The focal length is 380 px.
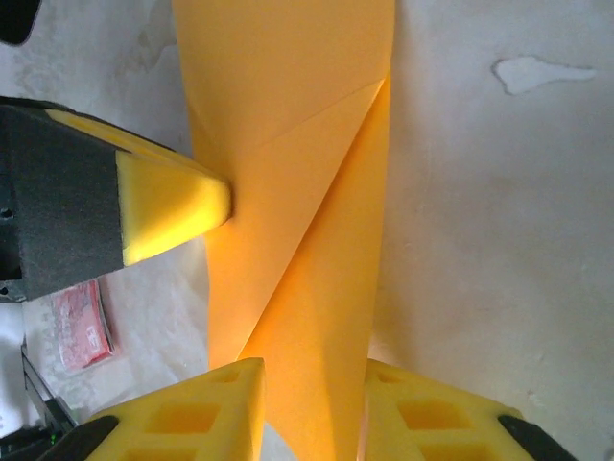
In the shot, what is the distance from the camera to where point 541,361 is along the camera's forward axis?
0.235ft

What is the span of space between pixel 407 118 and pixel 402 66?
0.012 m

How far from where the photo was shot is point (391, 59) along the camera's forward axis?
88mm

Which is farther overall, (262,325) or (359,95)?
(262,325)

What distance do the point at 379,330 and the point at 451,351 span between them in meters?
0.019

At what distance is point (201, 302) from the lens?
0.540 ft

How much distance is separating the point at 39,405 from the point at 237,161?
1.855 feet

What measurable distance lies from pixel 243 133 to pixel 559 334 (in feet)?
0.350

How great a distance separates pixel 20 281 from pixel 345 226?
102 mm

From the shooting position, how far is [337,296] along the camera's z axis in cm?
10.4

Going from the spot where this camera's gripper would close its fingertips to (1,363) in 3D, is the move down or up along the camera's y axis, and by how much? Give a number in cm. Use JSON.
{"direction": "down", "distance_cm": 16.6}

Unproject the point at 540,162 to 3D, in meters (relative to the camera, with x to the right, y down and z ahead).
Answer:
(0.043, -0.013, 0.069)

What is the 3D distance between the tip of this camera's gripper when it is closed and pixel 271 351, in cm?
3.5

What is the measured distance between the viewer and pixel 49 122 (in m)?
0.104

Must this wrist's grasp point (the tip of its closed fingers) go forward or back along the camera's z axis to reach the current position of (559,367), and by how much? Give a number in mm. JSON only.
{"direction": "back", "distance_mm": 24}

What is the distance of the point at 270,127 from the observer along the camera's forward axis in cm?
12.0

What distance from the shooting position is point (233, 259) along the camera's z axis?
0.140 meters

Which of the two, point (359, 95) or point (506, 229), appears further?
point (359, 95)

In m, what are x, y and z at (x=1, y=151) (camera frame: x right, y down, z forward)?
(-0.085, -0.023, 0.103)

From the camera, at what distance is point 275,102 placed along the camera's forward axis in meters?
0.118

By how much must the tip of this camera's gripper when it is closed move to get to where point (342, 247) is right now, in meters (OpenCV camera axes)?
(0.009, -0.032, 0.008)

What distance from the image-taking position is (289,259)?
0.385ft

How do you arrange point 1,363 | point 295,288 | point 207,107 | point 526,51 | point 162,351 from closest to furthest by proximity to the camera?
point 526,51, point 295,288, point 207,107, point 162,351, point 1,363

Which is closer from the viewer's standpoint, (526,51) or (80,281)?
(526,51)

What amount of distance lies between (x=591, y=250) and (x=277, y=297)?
3.32 inches

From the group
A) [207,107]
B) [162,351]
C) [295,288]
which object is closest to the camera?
[295,288]

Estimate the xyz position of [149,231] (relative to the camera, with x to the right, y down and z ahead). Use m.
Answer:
(-0.049, -0.001, 0.116)
